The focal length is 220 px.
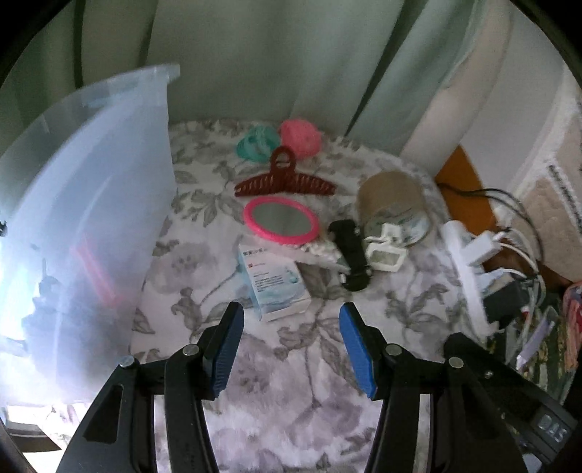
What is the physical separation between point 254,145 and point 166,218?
163mm

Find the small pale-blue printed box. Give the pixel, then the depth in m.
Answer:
(273,284), 0.187 m

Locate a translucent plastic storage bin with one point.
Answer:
(84, 204)

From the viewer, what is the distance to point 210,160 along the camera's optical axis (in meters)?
0.30

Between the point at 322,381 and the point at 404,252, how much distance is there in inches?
6.21

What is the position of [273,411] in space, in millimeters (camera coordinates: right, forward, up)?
(-14, 152, -135)

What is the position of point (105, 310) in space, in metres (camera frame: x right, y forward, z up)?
(-0.139, 0.122, -0.046)

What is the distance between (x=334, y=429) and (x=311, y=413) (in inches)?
1.10

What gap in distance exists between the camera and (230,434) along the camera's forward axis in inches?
5.27

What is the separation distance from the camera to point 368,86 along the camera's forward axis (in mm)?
267

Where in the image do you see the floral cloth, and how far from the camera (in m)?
[284,382], 0.167 m

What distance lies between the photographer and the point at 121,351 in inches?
5.56

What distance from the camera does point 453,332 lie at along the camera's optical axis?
0.692 ft

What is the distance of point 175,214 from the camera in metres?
0.24

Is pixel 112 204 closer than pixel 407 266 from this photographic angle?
Yes

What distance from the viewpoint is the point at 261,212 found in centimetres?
20.6

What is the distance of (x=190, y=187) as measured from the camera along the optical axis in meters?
0.26

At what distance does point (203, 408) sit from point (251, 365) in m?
0.06

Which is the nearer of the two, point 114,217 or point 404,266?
point 114,217

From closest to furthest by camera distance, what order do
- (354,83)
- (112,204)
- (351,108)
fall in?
(112,204), (354,83), (351,108)
